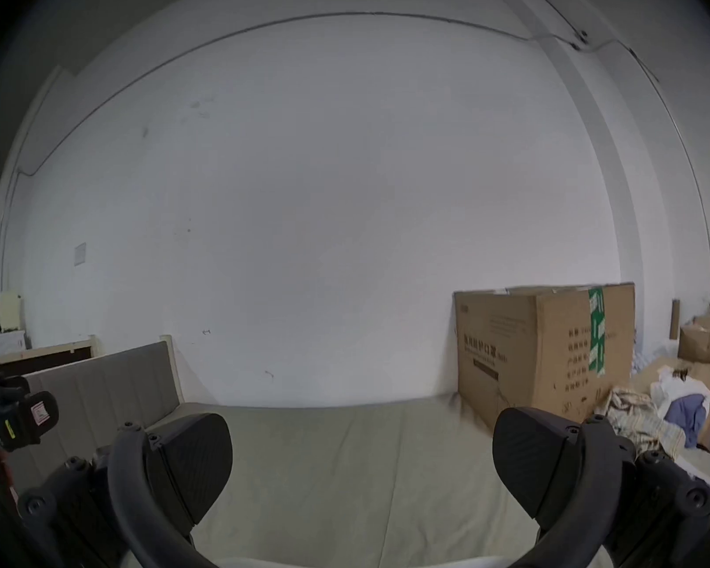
Compute the depth of the point at (395, 408) in camera coordinates. Use mm. Leave out the unit. Answer: 1022
From the camera's point of view, is the point at (480, 286) more than 500 millimetres away? Answer: Yes
Determine the distance from the point at (480, 286) to the point at (308, 91). Use mm. Leave out the unit. Answer: 1467
What's the 3D distance the point at (396, 358) to the point at (228, 96) in mm? Leave out the unit. Answer: 1881
